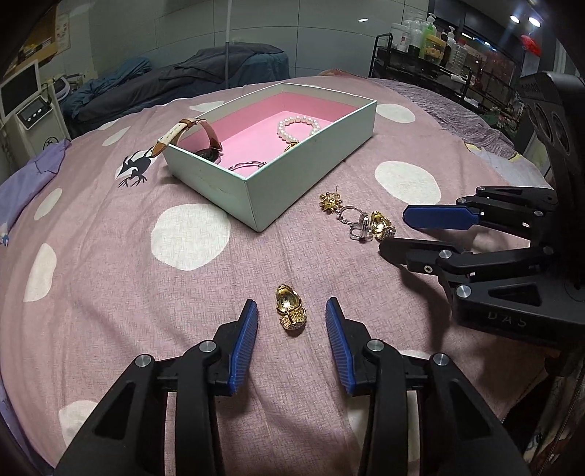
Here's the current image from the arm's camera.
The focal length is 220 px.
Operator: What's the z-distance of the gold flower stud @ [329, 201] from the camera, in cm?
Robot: ~17.2 cm
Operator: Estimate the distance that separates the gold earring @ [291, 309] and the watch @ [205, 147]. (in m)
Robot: ~0.219 m
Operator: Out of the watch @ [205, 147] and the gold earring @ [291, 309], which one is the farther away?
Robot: the watch
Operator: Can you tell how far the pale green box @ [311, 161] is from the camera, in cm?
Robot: ~16.6 cm
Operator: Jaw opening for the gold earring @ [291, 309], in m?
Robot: ~0.015 m
